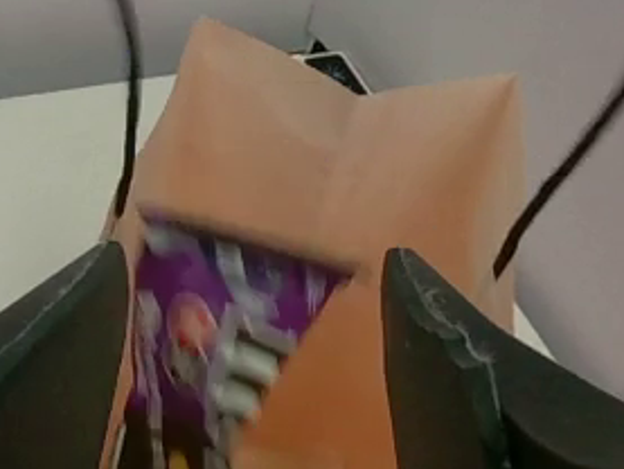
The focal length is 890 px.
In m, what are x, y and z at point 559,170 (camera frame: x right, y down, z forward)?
(0.150, -0.040, 0.539)

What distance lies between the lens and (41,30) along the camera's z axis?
611mm

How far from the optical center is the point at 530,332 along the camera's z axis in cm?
58.2

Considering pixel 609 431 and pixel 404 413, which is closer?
pixel 609 431

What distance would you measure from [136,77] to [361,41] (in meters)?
0.176

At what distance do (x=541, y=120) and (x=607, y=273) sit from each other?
10.0 centimetres

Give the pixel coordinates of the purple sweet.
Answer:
[210, 395]

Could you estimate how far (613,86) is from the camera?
1.597 feet

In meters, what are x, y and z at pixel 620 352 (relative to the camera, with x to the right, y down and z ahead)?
(0.183, 0.069, 0.533)

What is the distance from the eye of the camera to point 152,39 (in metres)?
0.666

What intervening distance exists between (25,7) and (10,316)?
53.3cm

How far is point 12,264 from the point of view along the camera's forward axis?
50.8 centimetres

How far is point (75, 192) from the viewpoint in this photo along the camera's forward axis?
551mm

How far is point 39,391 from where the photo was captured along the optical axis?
4.06 inches

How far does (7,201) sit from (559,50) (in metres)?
0.343

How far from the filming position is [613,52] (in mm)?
481
